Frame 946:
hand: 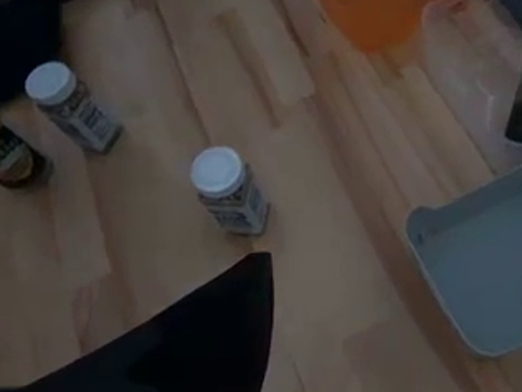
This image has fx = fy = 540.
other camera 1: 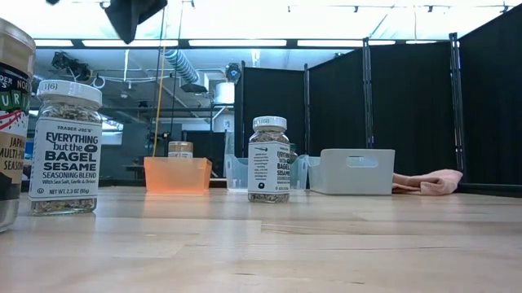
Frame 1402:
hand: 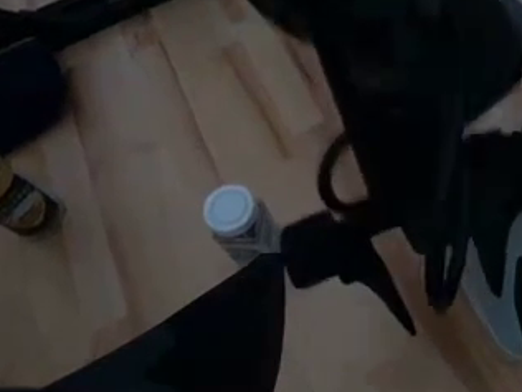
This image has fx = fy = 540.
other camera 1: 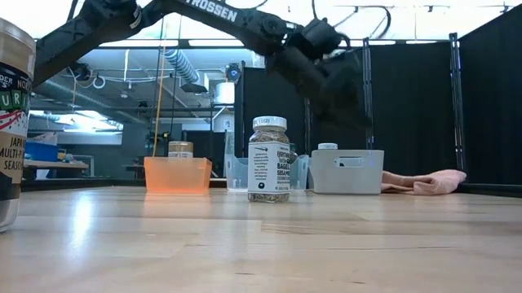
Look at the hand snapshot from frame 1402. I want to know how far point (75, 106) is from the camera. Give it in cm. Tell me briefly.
The depth of point (75, 106) is 73.5 centimeters.
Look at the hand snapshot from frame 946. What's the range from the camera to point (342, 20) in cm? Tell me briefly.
Along the camera's viewing axis, point (342, 20) is 64.8 centimeters out.
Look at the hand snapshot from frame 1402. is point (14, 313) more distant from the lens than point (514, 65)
Yes.
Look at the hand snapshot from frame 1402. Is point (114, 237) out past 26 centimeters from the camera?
Yes.
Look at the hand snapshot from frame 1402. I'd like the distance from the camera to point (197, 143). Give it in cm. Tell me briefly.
From where the picture was taken, point (197, 143) is about 65.5 centimeters away.
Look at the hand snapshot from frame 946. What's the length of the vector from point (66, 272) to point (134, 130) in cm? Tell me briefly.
Point (66, 272) and point (134, 130) sit about 17.4 centimeters from each other.
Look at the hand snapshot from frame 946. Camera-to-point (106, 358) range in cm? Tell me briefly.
The estimated depth of point (106, 358) from the camera is 7.0 centimeters.
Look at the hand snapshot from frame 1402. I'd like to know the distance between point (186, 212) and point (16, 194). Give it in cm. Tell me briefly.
From point (186, 212) to point (16, 194) it is 16.4 centimeters.
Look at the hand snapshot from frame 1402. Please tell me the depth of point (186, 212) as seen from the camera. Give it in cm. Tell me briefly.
The distance between the lens and point (186, 212) is 61.5 centimeters.
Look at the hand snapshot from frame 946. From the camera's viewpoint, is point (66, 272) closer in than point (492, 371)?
No.
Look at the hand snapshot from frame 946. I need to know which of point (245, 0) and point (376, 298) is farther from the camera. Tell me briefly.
Between point (245, 0) and point (376, 298), the greater distance from the camera belongs to point (245, 0).
